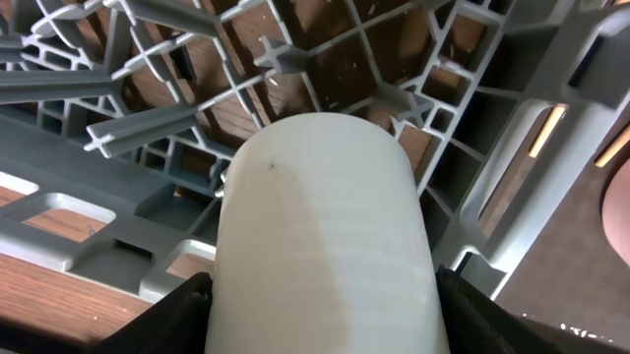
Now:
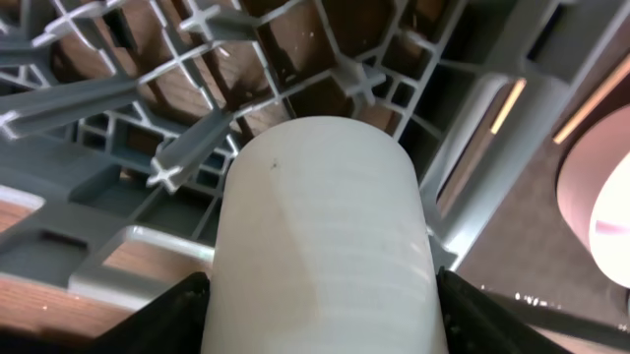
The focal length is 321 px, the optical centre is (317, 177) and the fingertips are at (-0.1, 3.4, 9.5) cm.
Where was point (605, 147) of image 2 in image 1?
out of view
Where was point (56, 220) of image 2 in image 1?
[126, 232]
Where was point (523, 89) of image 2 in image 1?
[564, 115]
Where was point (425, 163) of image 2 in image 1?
[468, 184]
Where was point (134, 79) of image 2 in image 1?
[193, 106]
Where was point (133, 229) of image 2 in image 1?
[190, 243]
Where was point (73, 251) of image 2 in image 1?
[142, 260]
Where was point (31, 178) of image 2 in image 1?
[104, 194]
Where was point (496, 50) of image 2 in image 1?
[536, 78]
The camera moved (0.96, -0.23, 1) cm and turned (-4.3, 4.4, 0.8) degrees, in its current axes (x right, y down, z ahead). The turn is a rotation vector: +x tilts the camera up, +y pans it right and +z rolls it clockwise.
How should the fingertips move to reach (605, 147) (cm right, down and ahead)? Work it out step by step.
Same point in image 1: out of view, so can't triangulate
Depth by eye ≈ 17.6 cm
Right of the camera ≈ 16.0 cm
Down from the camera ≈ -1.7 cm
Offset = (right, down, depth) - fingertips = (16.0, -1.7, 17.6) - (-0.1, 3.4, 9.5) = (16.1, -5.1, 8.1) cm
Between the fingers? no
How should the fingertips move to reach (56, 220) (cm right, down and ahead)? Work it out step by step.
Same point in image 1: (126, 232)
Lens distortion: small
With the camera's turn undone = (126, 232) rotated by (4.3, -4.4, -0.8) degrees = (94, 213)
Shift in x = 94 - 56 = 38 px
Pixels from centre = 94 - 317 = -223 px
Depth = (focal length · move right - pixels from centre · move ahead) / shift = (321 · 0.96 - (-223) · 1) / 38 = (308.16 - (-223)) / 38 = 531.16 / 38 = 14.0 cm
Right of the camera ≈ -11.6 cm
Down from the camera ≈ 1.9 cm
Offset = (right, down, depth) - fingertips = (-11.6, 1.9, 14.0) - (-0.1, 3.4, 9.5) = (-11.5, -1.5, 4.5) cm
Between the fingers? no
